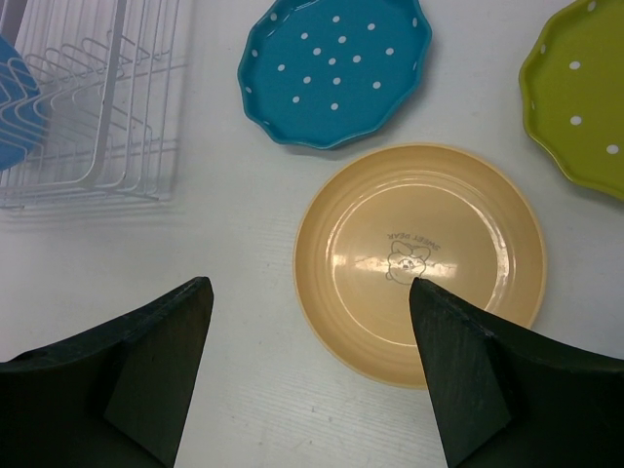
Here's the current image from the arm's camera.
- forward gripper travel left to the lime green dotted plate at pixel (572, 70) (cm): 22
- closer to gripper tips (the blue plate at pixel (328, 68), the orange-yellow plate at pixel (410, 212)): orange-yellow plate
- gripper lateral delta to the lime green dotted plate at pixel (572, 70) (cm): right by 21
